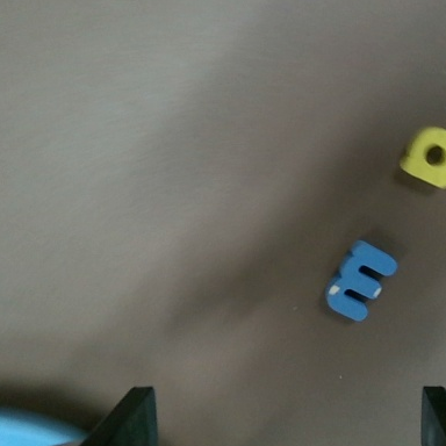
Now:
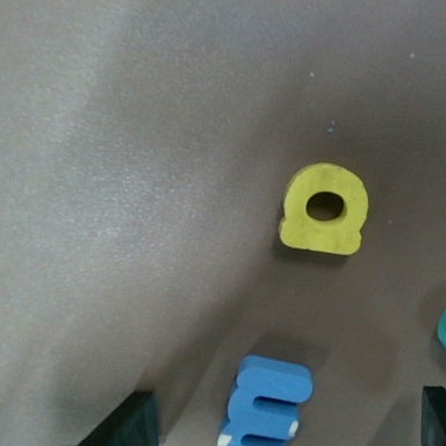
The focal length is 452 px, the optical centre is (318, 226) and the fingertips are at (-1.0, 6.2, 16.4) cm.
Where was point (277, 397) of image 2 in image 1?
[374, 269]
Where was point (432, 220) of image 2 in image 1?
out of view
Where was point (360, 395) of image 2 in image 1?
[421, 283]
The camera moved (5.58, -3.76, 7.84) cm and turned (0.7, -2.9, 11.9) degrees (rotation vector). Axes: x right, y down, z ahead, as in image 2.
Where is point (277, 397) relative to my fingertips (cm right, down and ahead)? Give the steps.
Match in image 1: (374, 269)
Lens distortion: small
Without the rotation = (374, 269) rotated by (-0.7, 2.9, -11.9) degrees = (406, 260)
Shift in y = 260 - 397 = -137 px
Pixels from centre = 260 - 226 = 34 px
Depth = (focal length * move down - pixels from centre * move ahead) / shift = (452 * (-3.76) - 34 * 7.84) / (-137) = (-1699.52 - 266.56) / (-137) = -1966.08 / (-137) = 14.4 cm
Right of the camera = (x - centre x) * depth / focal length = (277 - 318) * 14.4 / 452 = -1.3 cm
Down from the camera = (y - centre y) * depth / focal length = (397 - 226) * 14.4 / 452 = 5.4 cm
From the fingertips = (right, down, depth) - fingertips = (-1.3, 5.4, 14.4) - (-1.0, 6.2, 16.4) = (-0.3, -0.8, -2.0) cm
Would the fingertips close on that exact spot? yes
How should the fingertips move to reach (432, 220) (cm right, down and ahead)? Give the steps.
Match in image 1: out of view, so can't triangulate
Depth ~ 14.5 cm
Right of the camera = (x - centre x) * depth / focal length = (432 - 318) * 14.5 / 452 = 3.7 cm
Down from the camera = (y - centre y) * depth / focal length = (220 - 226) * 14.5 / 452 = -0.2 cm
From the fingertips = (right, down, depth) - fingertips = (3.7, -0.2, 14.5) - (-1.0, 6.2, 16.4) = (4.7, -6.4, -1.9) cm
Would the fingertips close on that exact spot? no
